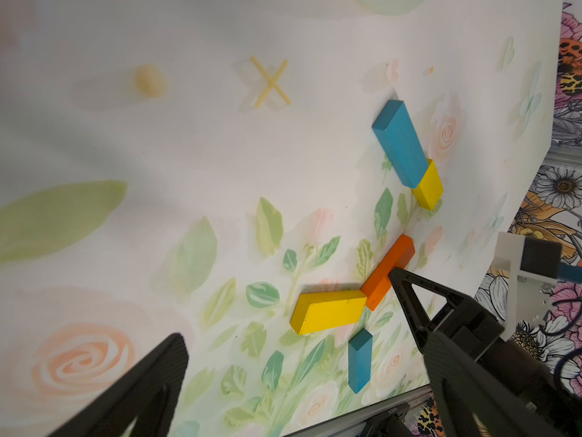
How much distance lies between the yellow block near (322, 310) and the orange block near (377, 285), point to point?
81 millimeters
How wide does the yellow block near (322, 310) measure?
35 millimeters
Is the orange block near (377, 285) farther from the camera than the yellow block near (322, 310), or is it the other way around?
The orange block
